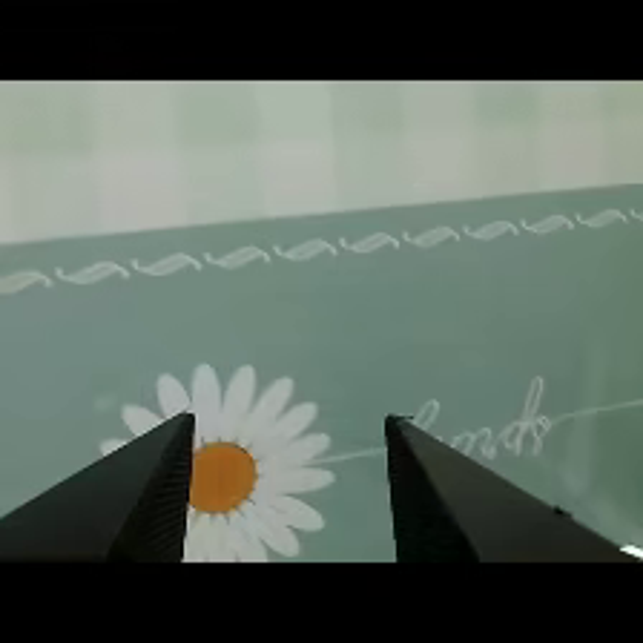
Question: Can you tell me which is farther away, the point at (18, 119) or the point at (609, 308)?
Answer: point at (609, 308)

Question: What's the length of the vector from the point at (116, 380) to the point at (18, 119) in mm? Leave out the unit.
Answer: 128

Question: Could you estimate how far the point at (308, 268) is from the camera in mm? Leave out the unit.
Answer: 354

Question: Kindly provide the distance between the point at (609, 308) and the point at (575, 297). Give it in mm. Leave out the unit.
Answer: 24

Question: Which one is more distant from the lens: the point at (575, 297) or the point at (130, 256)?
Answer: point at (575, 297)

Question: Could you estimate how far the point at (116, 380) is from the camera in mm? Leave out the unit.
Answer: 332

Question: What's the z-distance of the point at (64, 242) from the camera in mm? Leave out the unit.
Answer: 323

